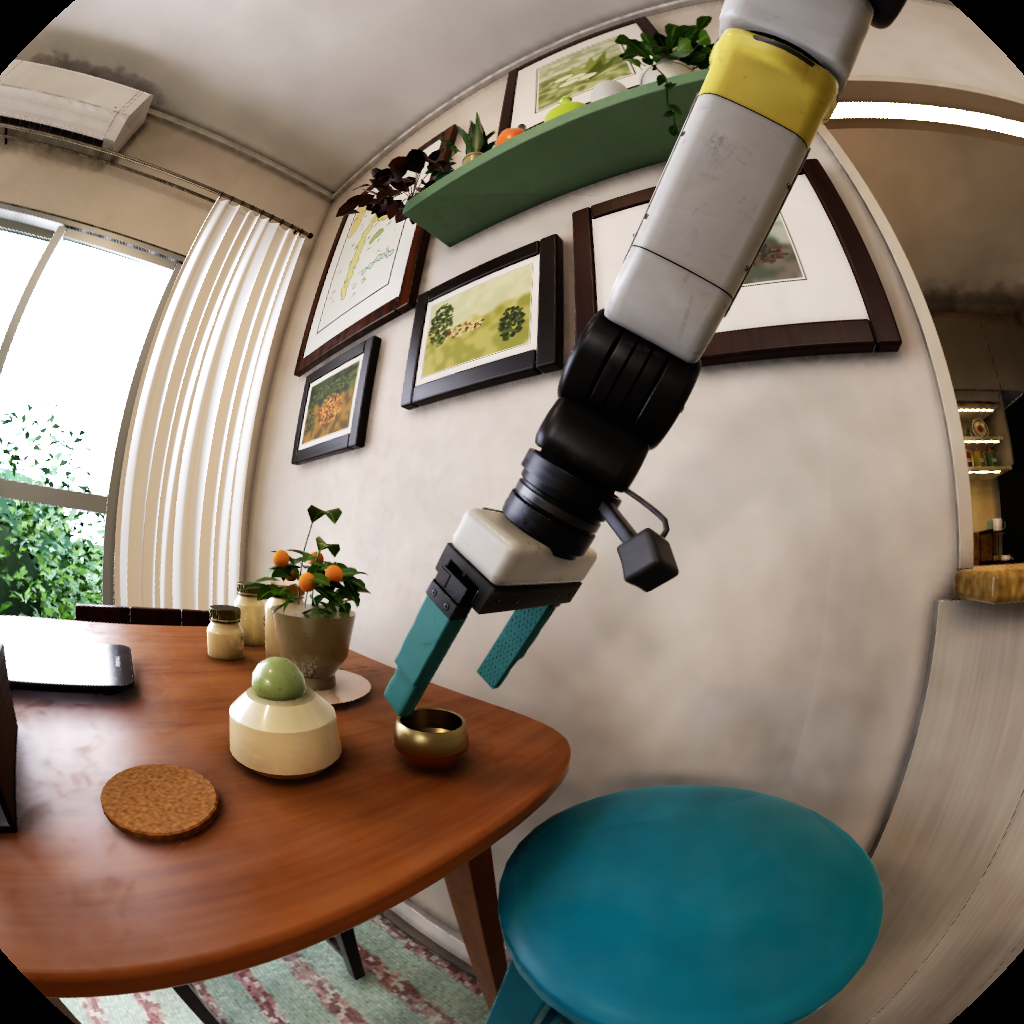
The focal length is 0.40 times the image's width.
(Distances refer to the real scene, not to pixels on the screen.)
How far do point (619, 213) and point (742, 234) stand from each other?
505 millimetres

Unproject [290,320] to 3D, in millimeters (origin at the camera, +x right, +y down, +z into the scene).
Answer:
(-916, -792, 1377)

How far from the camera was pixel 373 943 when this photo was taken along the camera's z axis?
504 millimetres

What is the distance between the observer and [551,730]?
0.391 meters

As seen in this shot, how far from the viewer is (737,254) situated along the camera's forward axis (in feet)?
0.498

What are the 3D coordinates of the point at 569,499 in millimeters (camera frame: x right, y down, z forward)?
(33, -7, 234)

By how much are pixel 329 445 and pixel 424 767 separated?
2.656 feet

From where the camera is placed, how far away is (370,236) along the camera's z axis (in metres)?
1.020

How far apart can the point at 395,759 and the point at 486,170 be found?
2.891 feet

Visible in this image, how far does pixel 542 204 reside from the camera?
640 millimetres

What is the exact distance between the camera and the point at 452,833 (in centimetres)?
20.4

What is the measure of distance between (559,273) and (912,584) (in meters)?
0.648

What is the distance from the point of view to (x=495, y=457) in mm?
624

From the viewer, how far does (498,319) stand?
0.631 metres

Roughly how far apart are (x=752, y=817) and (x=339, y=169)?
2.356m

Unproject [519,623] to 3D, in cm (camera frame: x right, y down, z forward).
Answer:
(0.6, 9.3, 33.0)

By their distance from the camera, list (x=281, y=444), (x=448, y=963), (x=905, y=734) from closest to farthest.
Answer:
(x=905, y=734) < (x=448, y=963) < (x=281, y=444)

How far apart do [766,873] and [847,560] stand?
12.44 inches

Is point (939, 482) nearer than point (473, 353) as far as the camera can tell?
Yes

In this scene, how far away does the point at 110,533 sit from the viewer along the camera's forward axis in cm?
86.5

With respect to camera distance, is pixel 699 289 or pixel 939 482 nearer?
pixel 699 289

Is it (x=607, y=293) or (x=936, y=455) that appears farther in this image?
(x=607, y=293)

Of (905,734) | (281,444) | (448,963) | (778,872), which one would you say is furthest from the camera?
(281,444)
